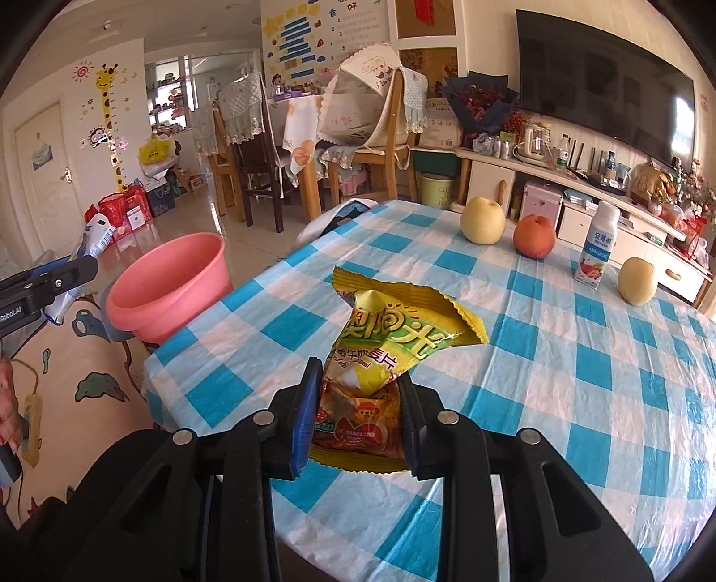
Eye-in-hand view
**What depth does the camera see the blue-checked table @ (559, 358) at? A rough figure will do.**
24 centimeters

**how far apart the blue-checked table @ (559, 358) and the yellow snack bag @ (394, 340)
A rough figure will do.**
25 centimeters

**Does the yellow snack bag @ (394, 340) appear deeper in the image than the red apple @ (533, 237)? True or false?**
False

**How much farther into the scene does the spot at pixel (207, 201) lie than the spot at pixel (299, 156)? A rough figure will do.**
110 centimeters

